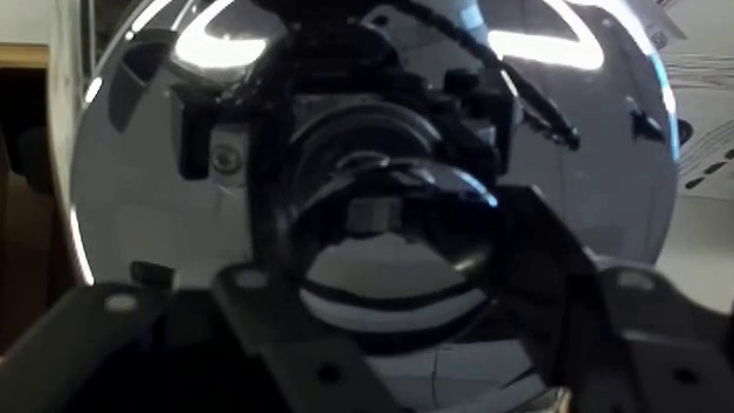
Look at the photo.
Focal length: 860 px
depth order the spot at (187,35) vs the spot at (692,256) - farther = spot at (692,256)
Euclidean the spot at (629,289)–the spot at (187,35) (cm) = 9.0
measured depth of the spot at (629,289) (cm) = 13.1
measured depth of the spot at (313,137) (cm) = 16.4
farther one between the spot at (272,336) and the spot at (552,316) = spot at (552,316)
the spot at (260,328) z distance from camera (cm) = 11.1
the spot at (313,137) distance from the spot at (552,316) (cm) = 5.3
